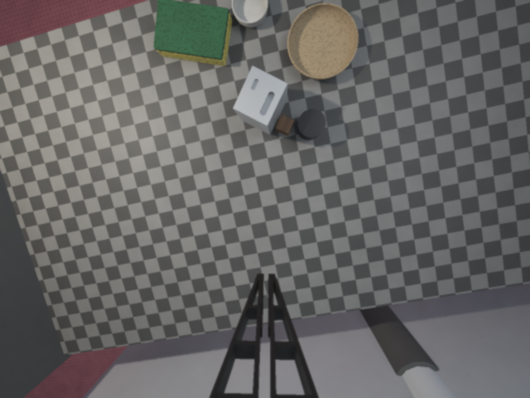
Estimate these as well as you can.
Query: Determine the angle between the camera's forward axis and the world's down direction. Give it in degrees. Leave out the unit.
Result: 8
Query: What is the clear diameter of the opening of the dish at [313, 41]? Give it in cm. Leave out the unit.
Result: 10.4
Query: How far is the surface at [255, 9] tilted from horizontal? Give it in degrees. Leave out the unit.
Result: 0
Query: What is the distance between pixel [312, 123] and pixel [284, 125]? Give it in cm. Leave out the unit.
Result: 4.5
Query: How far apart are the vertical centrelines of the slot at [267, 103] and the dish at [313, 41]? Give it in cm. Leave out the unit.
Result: 13.4
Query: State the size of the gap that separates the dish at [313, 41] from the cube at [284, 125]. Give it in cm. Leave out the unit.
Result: 6.9
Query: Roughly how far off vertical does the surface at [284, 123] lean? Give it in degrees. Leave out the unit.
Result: 90
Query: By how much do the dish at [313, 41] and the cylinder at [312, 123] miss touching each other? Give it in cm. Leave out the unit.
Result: 5.0
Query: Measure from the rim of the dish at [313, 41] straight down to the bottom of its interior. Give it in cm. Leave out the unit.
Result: 1.5
